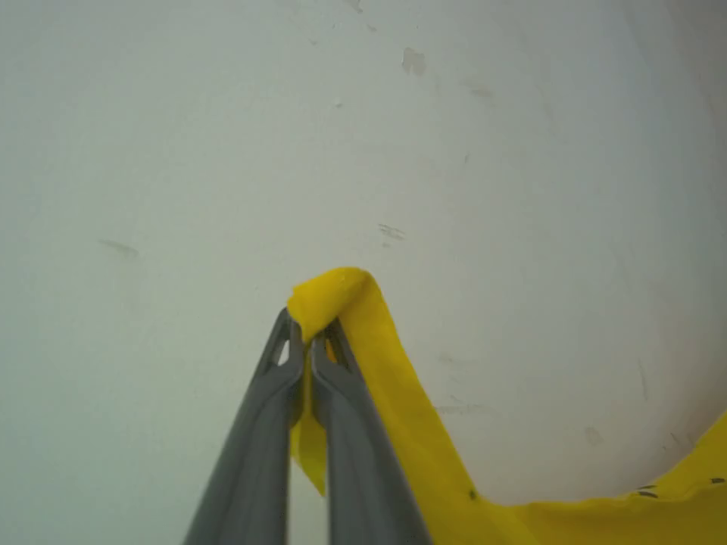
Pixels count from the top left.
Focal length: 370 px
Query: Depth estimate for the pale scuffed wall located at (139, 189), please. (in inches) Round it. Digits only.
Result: 8
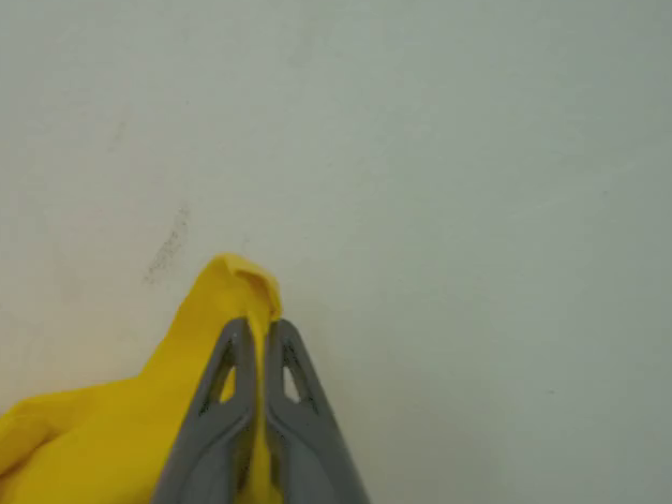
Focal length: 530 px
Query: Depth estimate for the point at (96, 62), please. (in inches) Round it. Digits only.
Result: 5
